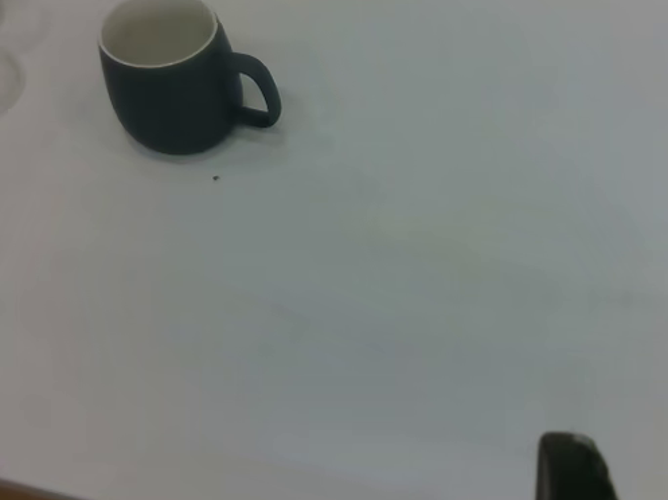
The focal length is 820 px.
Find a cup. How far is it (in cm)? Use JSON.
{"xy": [172, 70], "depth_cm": 52.9}
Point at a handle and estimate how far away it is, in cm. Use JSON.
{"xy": [241, 63], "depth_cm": 56.6}
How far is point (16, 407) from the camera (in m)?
0.497
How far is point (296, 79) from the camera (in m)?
0.632
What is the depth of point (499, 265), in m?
0.540
